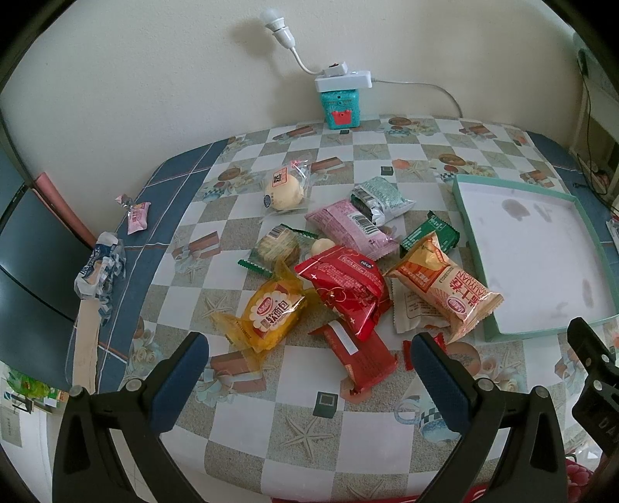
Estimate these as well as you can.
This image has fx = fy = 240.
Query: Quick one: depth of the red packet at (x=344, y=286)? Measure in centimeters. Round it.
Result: about 20cm
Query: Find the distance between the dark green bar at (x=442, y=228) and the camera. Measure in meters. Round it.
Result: about 0.24m
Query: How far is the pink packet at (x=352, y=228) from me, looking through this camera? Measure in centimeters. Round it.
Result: about 26cm
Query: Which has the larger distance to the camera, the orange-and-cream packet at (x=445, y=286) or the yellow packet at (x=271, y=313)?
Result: the yellow packet
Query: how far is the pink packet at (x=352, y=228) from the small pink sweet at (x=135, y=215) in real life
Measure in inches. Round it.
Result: about 18in
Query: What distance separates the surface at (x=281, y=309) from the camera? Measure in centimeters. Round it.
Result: about 22cm
